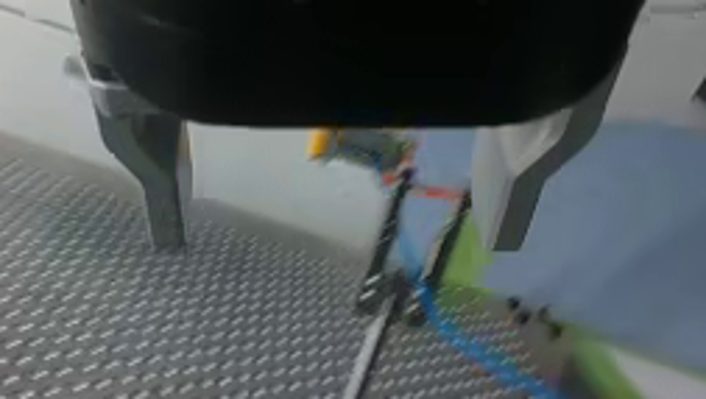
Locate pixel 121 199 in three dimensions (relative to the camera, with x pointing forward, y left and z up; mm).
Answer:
(670, 187, 0)

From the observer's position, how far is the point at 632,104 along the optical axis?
4.443ft

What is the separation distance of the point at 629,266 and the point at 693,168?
22.0 cm

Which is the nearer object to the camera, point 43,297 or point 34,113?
point 43,297

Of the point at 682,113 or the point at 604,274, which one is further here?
the point at 682,113

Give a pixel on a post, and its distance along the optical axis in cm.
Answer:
(380,252), 33.6 cm

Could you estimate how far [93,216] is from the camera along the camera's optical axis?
2.022 feet

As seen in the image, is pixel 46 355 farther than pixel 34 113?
No

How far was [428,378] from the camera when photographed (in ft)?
1.849

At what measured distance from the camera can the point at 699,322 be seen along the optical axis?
948mm

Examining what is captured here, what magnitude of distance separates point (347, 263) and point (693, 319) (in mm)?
436

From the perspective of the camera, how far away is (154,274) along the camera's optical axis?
1.832ft

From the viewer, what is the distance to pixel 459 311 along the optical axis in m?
0.710

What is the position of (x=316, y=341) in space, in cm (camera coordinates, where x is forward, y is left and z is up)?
(55.4, 2.4, -9.3)

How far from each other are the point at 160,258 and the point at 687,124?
103.7 centimetres

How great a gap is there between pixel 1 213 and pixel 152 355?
0.182 metres

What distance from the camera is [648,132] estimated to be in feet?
3.923

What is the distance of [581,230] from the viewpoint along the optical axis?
1038 millimetres
